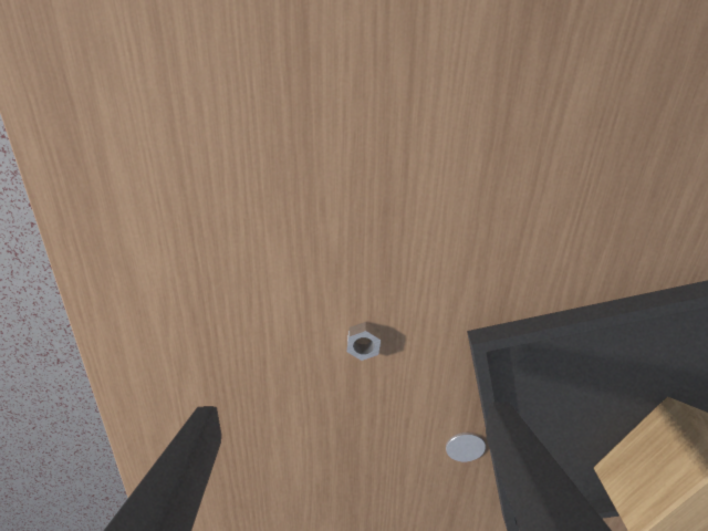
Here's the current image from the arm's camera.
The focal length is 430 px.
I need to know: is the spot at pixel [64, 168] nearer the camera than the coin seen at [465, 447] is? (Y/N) Y
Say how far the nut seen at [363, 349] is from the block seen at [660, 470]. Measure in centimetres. The real-world distance between the nut seen at [363, 349] and the block seen at [660, 470] is approximately 16.5 cm.
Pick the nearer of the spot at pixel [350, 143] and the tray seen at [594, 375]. Of the spot at pixel [350, 143] and the tray seen at [594, 375], nearest the camera position is the spot at pixel [350, 143].
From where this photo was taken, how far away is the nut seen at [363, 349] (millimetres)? The nut seen at [363, 349] sits 222 mm from the camera.
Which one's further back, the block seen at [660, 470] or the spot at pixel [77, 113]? Seen from the camera, of the block seen at [660, 470] and the spot at pixel [77, 113] the further one is the block seen at [660, 470].
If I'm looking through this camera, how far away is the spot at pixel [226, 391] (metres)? In this image, the depth of the spot at pixel [226, 391] is roughly 0.242 m.
